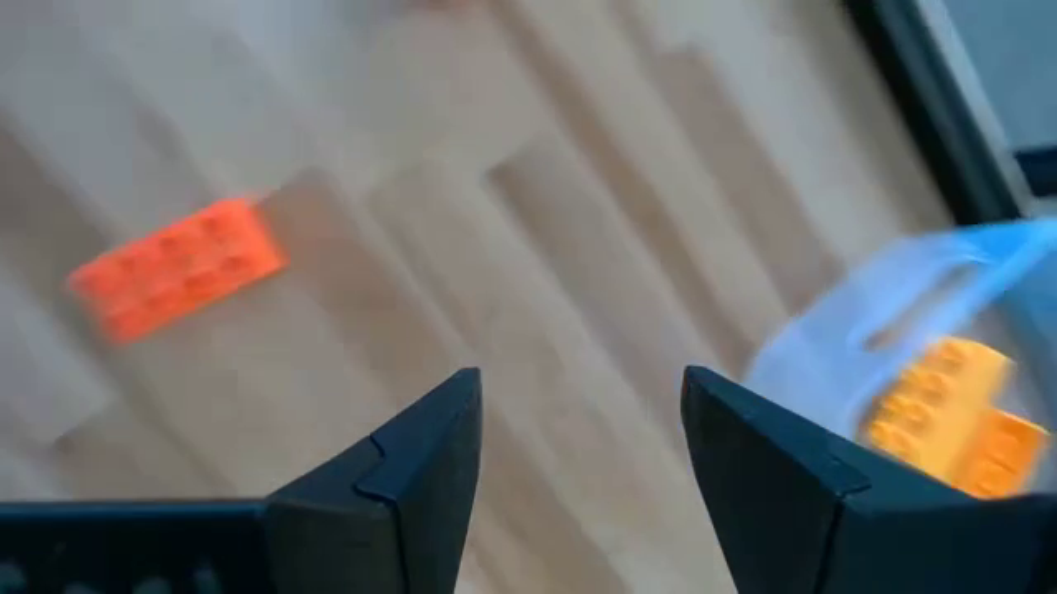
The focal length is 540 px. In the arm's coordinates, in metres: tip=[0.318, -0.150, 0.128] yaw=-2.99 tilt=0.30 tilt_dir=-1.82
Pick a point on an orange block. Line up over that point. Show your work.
Orange block: pixel (174, 271)
Where the gripper would land: (525, 314)
Gap right in the image ≈ -0.136 m
Gap up in the image ≈ 0.021 m
Image right, in the arm's axes = (cos(yaw), sin(yaw)) = (cos(-2.99), sin(-2.99)) = (-0.989, -0.151)
Image up, in the arm's axes = (-sin(yaw), cos(yaw)) = (0.151, -0.989)
Move = gap right · image right + gap up · image up = -0.136 · (-0.989, -0.151) + 0.021 · (0.151, -0.989) = (0.138, 0.000) m
New position = tip + move = (0.318, -0.150) + (0.138, 0.000) = (0.456, -0.150) m
Length of the move = √(0.138² + 0.000²) = 0.138 m
Already lined up (within 0.02 m)? 0.138 ≥ 0.02, so no
